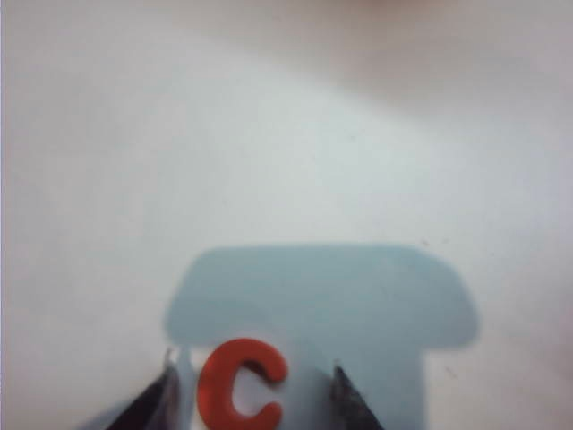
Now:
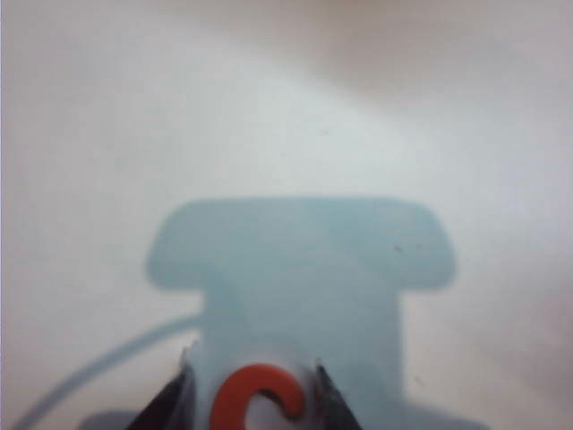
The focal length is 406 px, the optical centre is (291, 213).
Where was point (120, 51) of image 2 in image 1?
[164, 77]
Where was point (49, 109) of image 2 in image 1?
[99, 127]
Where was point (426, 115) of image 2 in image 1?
[443, 128]
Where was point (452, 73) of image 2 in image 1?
[465, 92]
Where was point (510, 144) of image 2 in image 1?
[524, 153]
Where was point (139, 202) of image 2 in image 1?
[177, 207]
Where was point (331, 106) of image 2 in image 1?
[354, 121]
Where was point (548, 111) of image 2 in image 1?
[557, 123]
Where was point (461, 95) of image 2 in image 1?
[475, 110]
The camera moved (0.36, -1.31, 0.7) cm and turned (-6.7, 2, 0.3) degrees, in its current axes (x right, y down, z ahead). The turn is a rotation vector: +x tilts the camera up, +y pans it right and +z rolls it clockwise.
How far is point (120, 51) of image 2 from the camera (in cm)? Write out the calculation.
Match in image 1: (164, 77)
Lens distortion: small
With the camera's turn undone = (164, 77) rotated by (6.7, -2, -0.3) degrees = (141, 20)
Parallax in y = 20 − 51 = -31 px
Pixels from centre = 20 − 213 = -193 px
Depth = (focal length × move down − pixels from centre × move ahead) / parallax = (406 × (-1.31) − (-193) × 0.7) / (-31) = (-531.86 − (-135.1)) / (-31) = -396.76 / (-31) = 12.8 cm
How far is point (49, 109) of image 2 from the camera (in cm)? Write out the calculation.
Match in image 1: (99, 127)
Lens distortion: small
With the camera's turn undone = (99, 127) rotated by (6.7, -2, -0.3) degrees = (74, 75)
Parallax in y = 75 − 109 = -34 px
Pixels from centre = 75 − 213 = -138 px
Depth = (focal length × move down − pixels from centre × move ahead) / parallax = (406 × (-1.31) − (-138) × 0.7) / (-34) = (-531.86 − (-96.6)) / (-34) = -435.26 / (-34) = 12.8 cm
